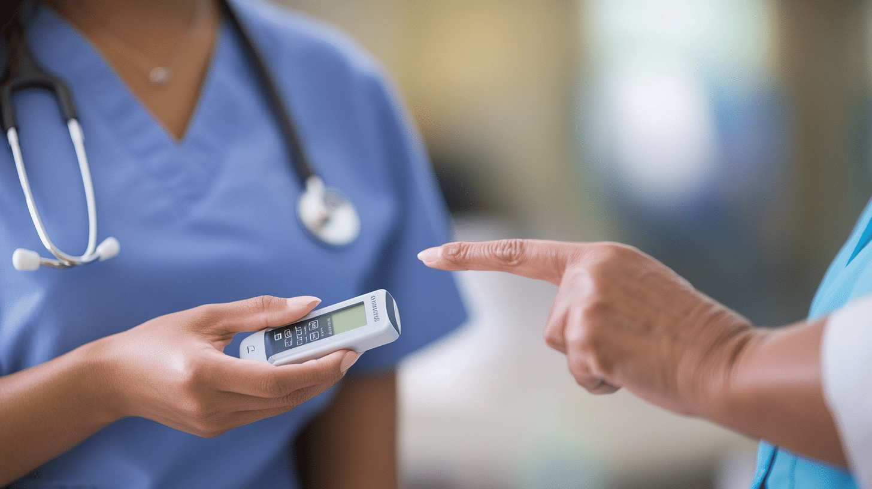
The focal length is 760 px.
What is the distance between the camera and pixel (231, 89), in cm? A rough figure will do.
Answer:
approx. 65 centimeters
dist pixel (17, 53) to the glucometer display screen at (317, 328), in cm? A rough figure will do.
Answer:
approx. 30 centimeters
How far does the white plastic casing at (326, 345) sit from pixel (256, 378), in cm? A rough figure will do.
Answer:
approx. 5 centimeters
